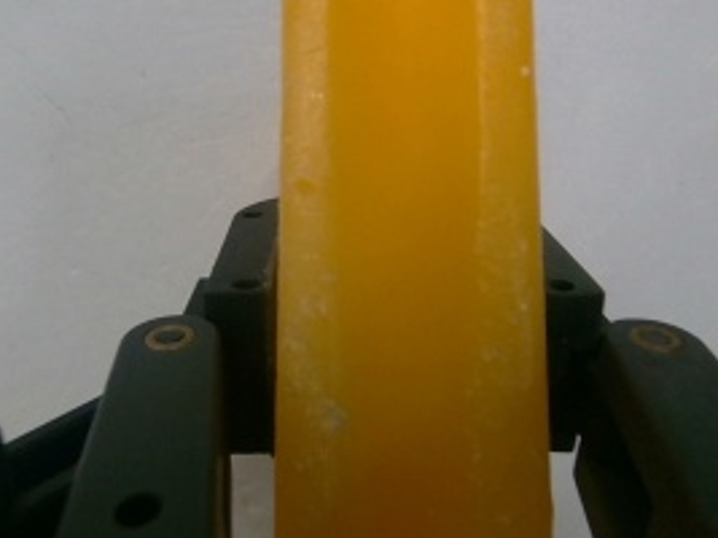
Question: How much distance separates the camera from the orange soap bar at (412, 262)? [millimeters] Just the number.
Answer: 72

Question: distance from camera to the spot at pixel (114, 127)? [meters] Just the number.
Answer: 0.129

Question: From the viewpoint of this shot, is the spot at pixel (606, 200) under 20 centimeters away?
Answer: Yes.

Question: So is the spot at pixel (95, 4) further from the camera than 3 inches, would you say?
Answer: Yes.

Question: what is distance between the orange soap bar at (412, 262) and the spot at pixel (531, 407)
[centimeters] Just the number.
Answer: 2.3

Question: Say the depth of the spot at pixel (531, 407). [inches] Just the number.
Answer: 2.8

